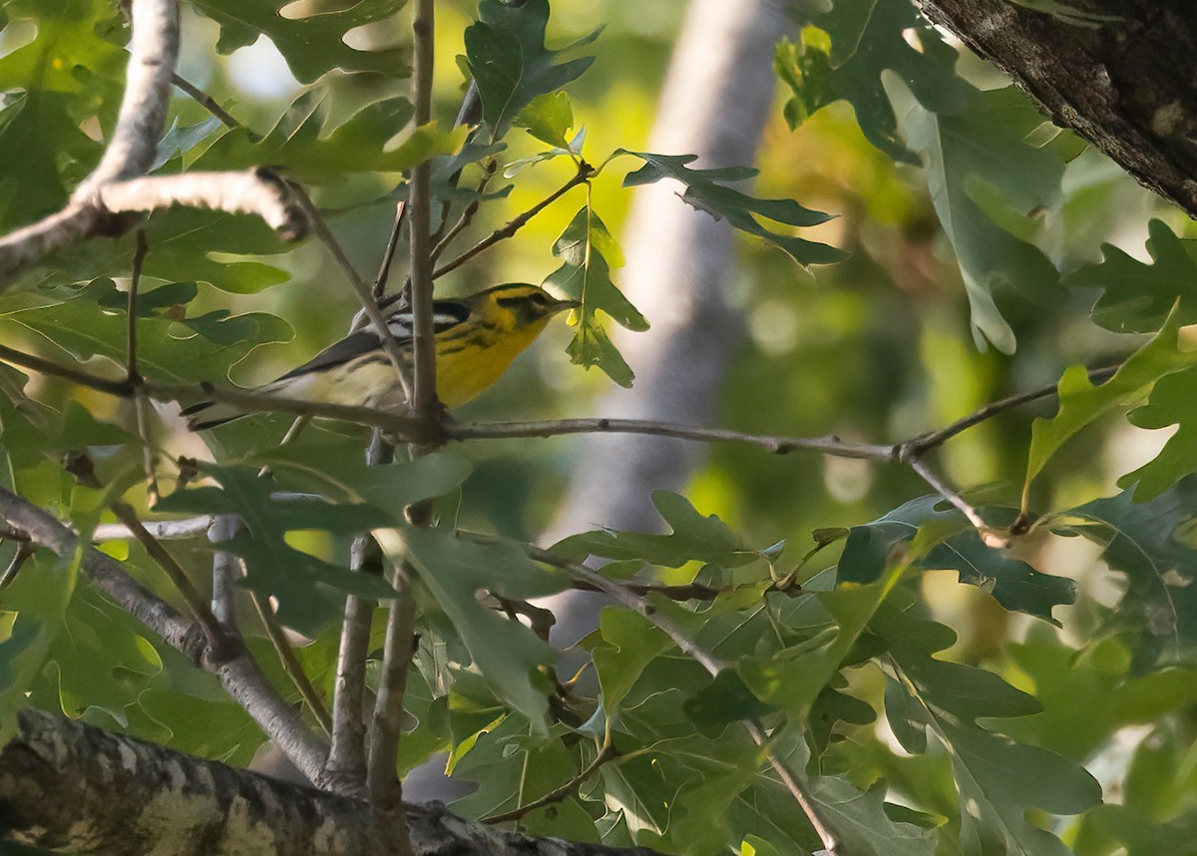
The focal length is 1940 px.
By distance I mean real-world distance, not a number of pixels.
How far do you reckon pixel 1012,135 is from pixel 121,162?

28.2 centimeters

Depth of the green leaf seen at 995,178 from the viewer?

61.8 centimeters

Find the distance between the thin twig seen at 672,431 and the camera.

57.1 centimeters

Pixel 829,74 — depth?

63.5 centimeters

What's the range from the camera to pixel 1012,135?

61.9 centimeters

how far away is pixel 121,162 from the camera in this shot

50.9 centimeters

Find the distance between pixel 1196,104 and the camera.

58.2 centimeters

